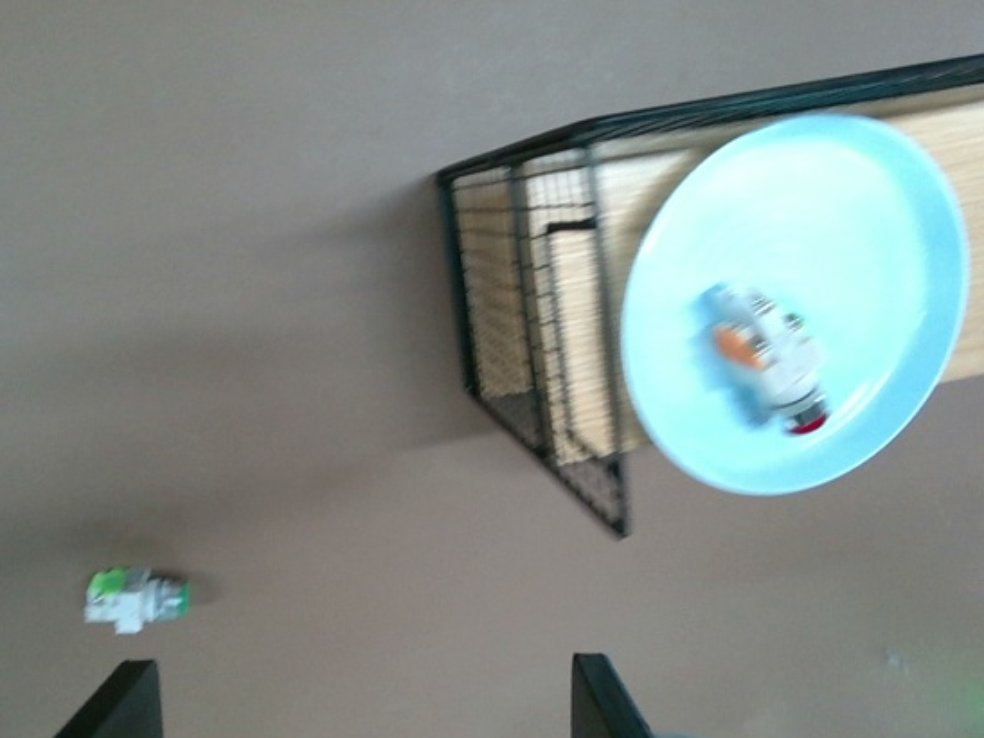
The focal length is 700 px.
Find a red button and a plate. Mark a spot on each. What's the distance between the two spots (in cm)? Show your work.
Red button: pixel (808, 427), depth ≈ 33.9 cm
Plate: pixel (876, 222), depth ≈ 34.5 cm
Difference across the image ≈ 10.9 cm
Depth difference = 34.5 − 33.9 = 0.6 cm
Straight-line distance = √(difference across the image² + depth difference²) = √(10.9² + 0.6²) = 10.9 cm
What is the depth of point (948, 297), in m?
0.354
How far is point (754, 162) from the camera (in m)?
0.321
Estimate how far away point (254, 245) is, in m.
0.456
